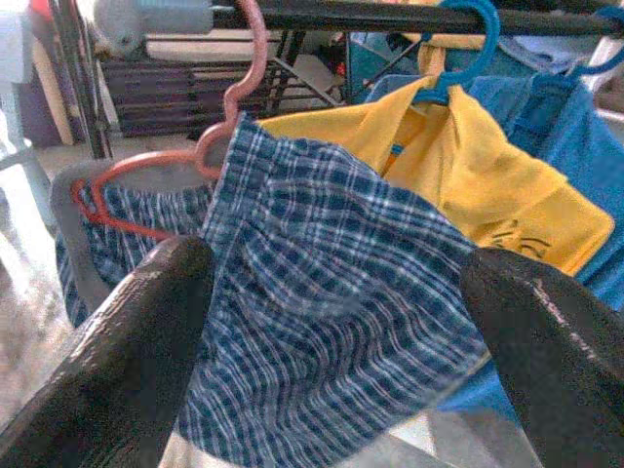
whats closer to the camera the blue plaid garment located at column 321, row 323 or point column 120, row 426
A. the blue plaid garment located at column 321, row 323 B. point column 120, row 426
B
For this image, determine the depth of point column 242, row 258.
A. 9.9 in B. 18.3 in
A
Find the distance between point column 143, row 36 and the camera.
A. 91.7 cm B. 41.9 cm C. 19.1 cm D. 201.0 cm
C
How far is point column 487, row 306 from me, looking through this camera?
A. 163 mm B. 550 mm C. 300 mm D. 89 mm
D
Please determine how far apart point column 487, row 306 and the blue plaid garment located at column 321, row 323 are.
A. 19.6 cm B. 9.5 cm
A
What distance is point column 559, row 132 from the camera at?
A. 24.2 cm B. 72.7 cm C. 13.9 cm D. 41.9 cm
D
